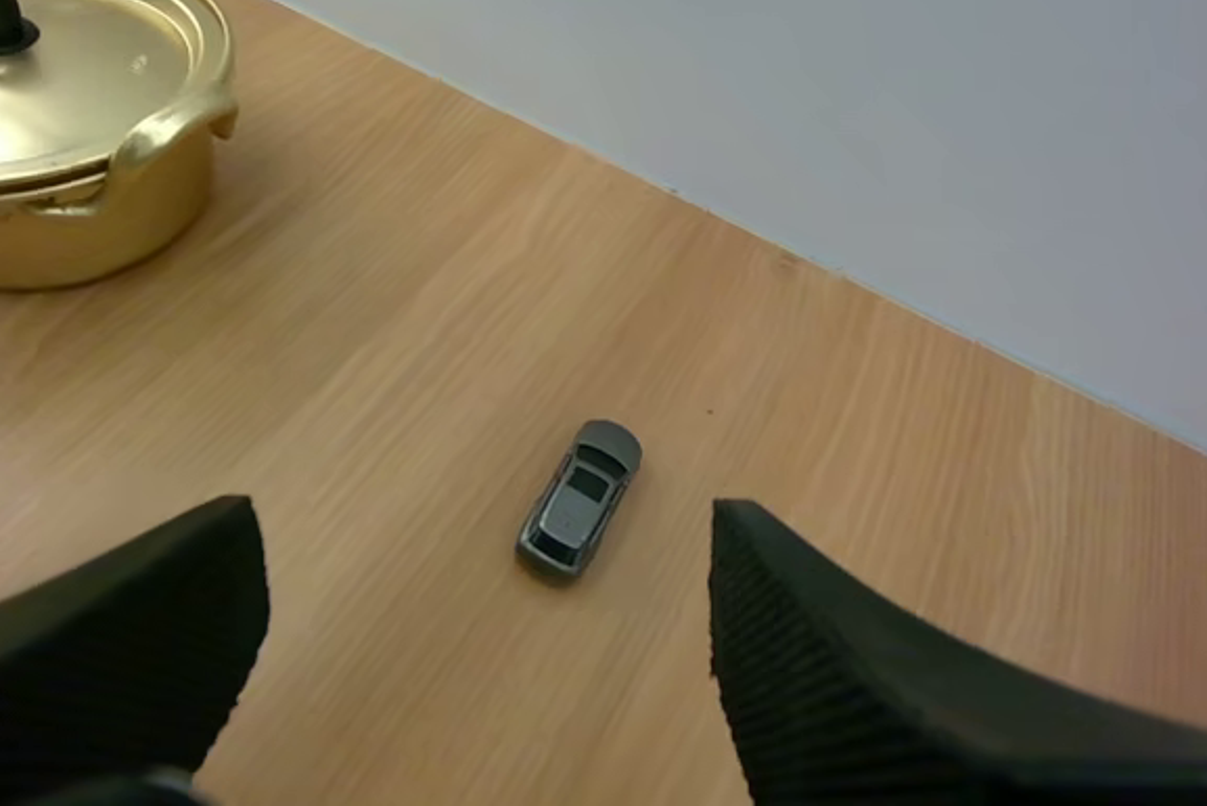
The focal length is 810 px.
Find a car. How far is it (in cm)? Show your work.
Pixel: (576, 507)
Edge pixels: (551, 484), (611, 515)
Apparent span = sqrt((611 - 551)**2 + (515 - 484)**2) = 68 px
True span ~ 2.4 cm
Distance from the camera = focal length * true span / apparent span = 810 * 2.4 / 68 = 28.6 cm
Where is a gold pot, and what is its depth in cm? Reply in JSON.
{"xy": [67, 72], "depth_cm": 31.1}
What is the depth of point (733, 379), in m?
0.363
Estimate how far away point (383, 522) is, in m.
0.293
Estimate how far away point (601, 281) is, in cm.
39.0
